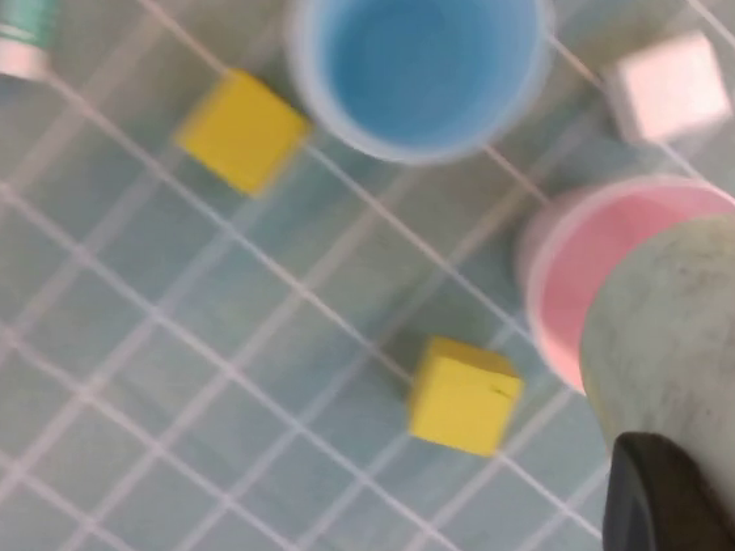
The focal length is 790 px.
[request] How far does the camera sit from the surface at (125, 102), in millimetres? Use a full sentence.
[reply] The z-distance from the camera to the surface at (125, 102) is 332 mm.
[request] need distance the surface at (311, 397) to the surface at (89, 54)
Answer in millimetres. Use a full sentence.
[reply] The surface at (89, 54) lies at a distance from the surface at (311, 397) of about 169 mm.
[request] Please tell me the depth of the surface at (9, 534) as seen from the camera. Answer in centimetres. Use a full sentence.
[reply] The z-distance from the camera to the surface at (9, 534) is 35.8 cm.
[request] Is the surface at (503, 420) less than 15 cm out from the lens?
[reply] No.
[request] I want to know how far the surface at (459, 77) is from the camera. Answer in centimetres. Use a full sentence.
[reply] The surface at (459, 77) has a depth from the camera of 32.9 cm.
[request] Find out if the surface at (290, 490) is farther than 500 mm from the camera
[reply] No.
